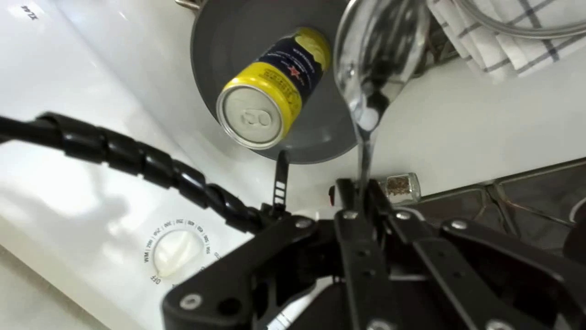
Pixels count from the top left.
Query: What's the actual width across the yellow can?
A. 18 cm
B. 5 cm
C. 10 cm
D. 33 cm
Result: B. 5 cm
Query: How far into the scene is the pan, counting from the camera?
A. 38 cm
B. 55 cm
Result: A. 38 cm
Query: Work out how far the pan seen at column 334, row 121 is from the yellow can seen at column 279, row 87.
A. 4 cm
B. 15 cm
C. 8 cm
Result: B. 15 cm
